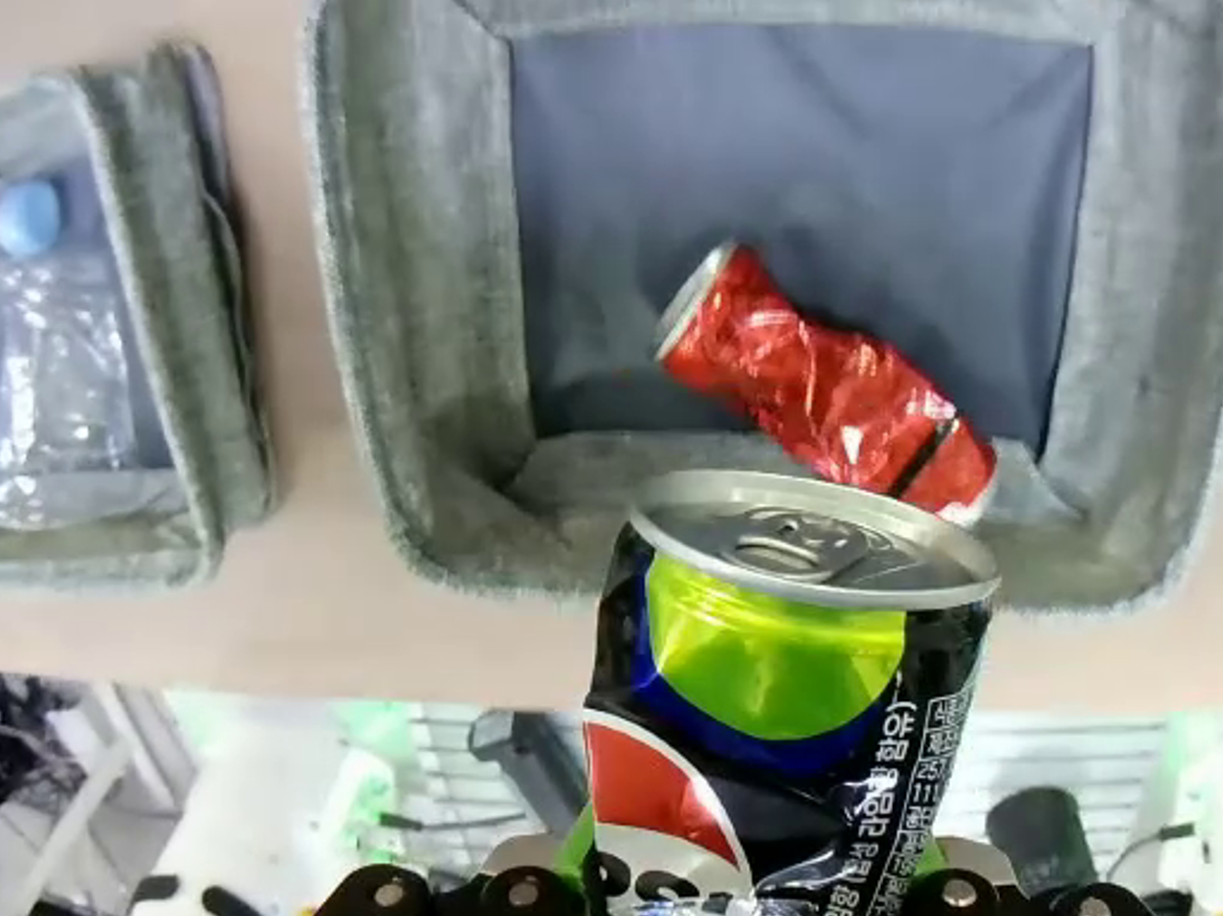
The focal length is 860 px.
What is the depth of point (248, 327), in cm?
31.9
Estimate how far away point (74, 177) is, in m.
0.257
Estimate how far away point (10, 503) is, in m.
0.338
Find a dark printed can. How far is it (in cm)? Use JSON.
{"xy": [788, 641], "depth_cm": 11.5}
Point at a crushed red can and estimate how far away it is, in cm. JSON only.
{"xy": [836, 393], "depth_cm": 29.4}
